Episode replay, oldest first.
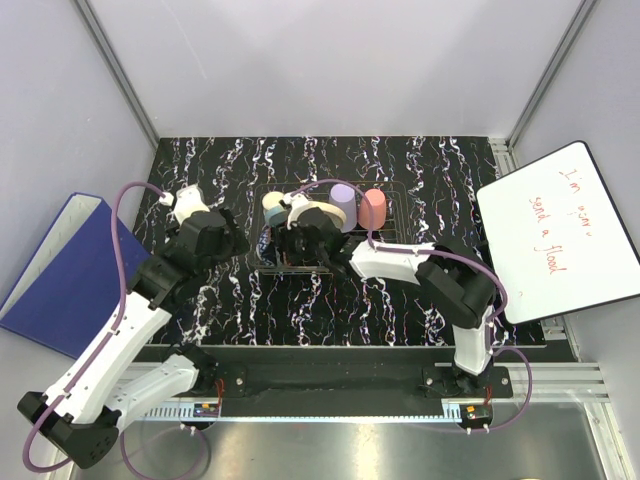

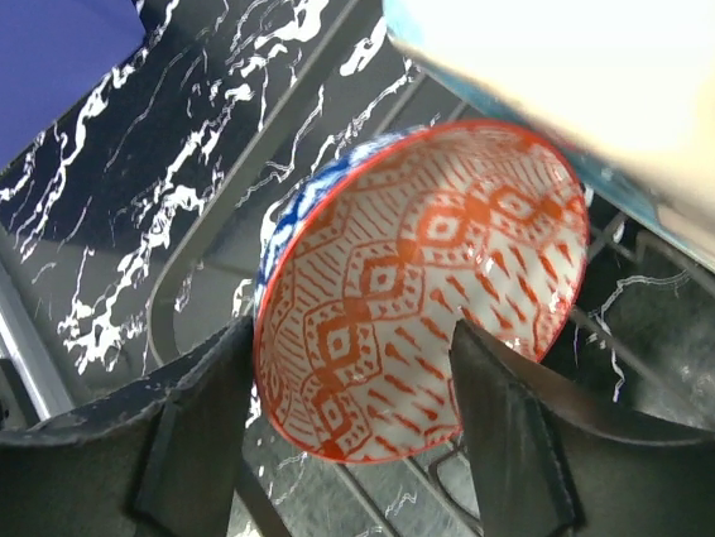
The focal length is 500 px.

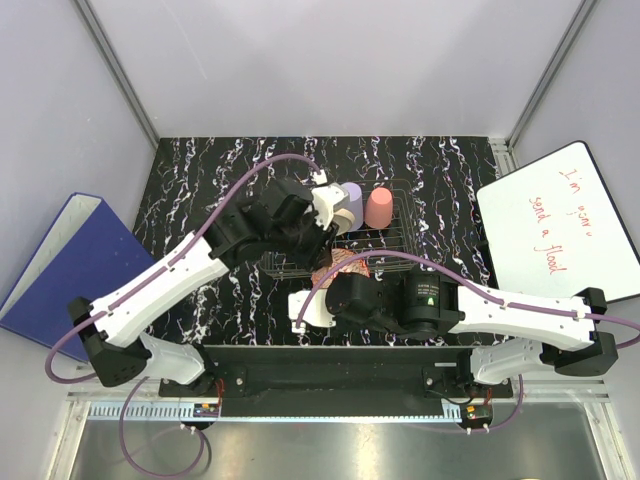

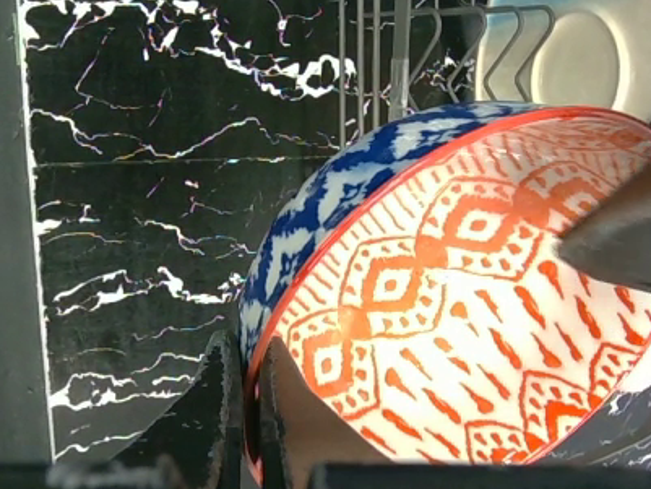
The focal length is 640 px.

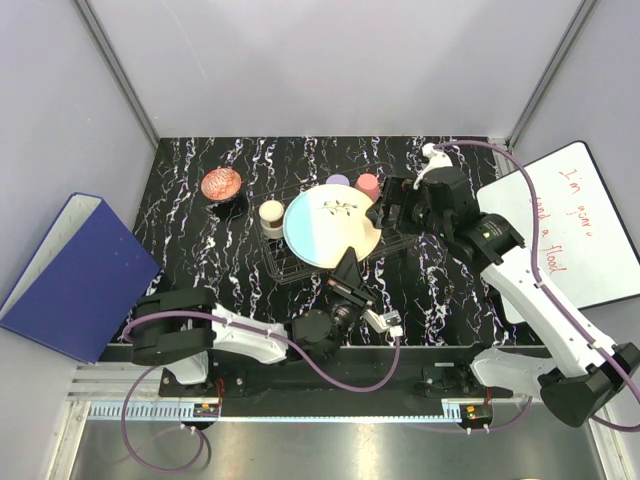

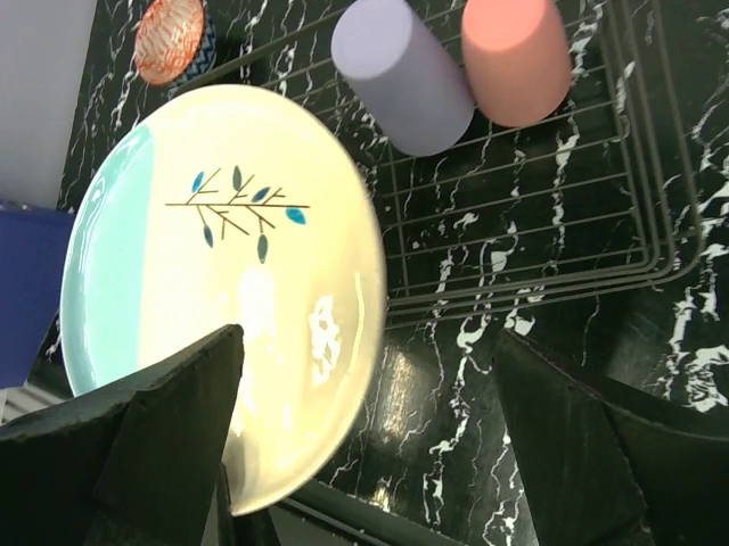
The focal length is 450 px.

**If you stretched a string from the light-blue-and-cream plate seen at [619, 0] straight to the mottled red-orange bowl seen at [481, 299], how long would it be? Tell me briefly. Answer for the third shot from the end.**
The distance is about 22.0 centimeters.

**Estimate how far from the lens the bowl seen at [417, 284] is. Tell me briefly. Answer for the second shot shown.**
The camera is 17.1 centimeters from the bowl seen at [417, 284].

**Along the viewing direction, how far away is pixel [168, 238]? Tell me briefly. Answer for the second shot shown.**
It's about 33.0 centimeters away.

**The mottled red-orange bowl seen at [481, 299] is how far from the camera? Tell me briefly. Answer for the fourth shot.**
The depth is 18.8 centimeters.

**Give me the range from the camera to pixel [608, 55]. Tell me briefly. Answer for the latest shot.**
About 37.4 centimeters.

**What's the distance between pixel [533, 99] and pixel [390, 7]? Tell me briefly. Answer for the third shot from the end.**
My estimate is 10.7 centimeters.

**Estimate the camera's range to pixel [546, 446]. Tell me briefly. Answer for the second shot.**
That's 6.9 centimeters.

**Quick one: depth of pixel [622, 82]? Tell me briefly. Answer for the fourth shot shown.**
33.4 centimeters, roughly.

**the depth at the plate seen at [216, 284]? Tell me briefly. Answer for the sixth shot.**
Around 22.2 centimeters.

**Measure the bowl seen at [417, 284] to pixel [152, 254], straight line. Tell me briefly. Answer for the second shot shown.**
About 23.0 centimeters.

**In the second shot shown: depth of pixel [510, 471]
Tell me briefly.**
It's 8.5 centimeters away.

